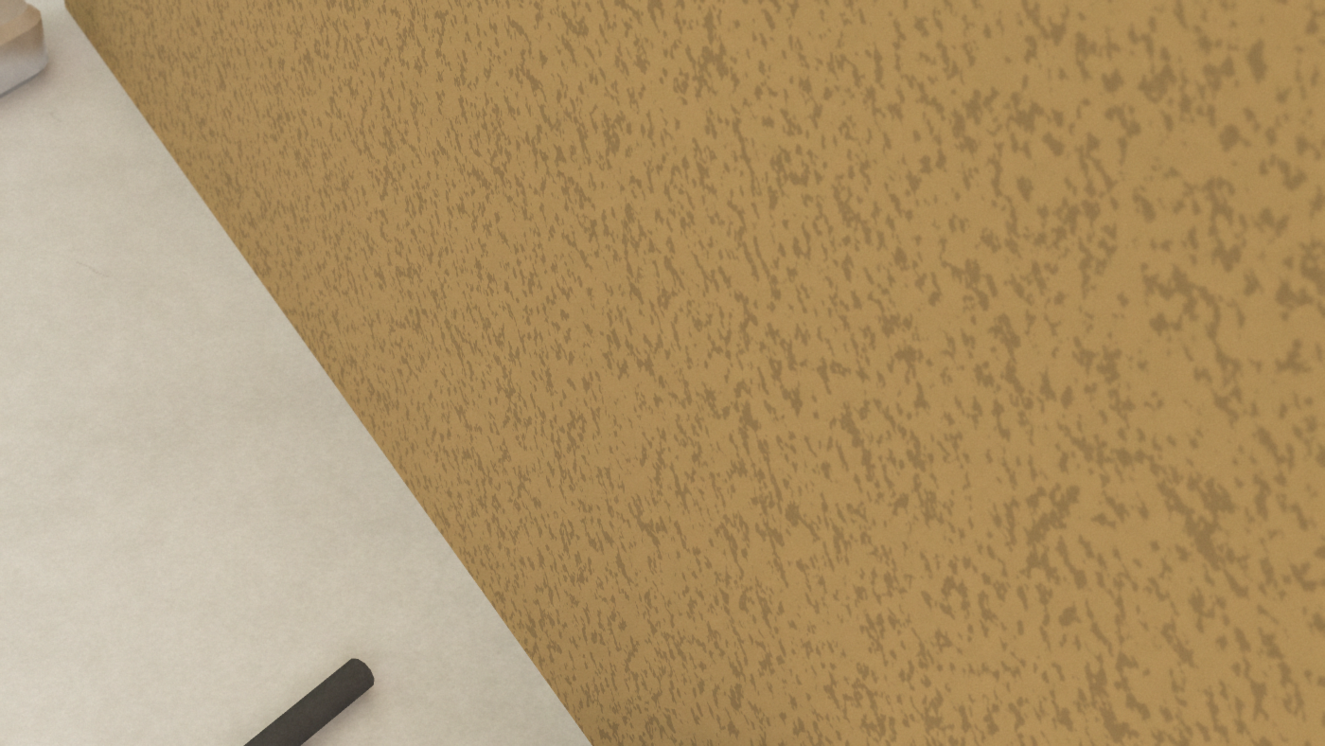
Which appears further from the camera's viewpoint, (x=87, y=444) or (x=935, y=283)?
(x=87, y=444)

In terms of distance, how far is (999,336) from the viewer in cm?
15.4

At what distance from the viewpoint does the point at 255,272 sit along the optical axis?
34.3 centimetres

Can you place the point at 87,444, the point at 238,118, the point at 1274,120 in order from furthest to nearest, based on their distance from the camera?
the point at 238,118 → the point at 87,444 → the point at 1274,120

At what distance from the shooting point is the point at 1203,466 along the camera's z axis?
0.137 meters

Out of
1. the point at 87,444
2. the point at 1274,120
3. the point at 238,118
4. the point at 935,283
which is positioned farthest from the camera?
the point at 238,118

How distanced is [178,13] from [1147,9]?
23.8cm

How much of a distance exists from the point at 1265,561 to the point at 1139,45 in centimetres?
3.0

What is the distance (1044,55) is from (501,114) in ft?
0.320

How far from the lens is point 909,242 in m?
0.162

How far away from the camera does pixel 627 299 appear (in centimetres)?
21.3

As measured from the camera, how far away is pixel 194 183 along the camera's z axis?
36.5cm

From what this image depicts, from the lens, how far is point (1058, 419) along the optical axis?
5.92 inches

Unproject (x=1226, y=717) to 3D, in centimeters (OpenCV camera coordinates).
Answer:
(3.4, 2.1, 14.2)

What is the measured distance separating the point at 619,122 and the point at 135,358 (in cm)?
14.1

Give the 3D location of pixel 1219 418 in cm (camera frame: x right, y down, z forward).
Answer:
(3.2, 0.3, 13.4)

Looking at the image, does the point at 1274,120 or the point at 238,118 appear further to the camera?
the point at 238,118

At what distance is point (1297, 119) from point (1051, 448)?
0.036 m

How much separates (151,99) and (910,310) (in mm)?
239

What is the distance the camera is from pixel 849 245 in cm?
17.1

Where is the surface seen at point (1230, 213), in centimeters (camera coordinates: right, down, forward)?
(3.1, -0.9, 12.9)

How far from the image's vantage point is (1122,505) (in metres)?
0.146

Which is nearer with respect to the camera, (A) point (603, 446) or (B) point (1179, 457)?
(B) point (1179, 457)
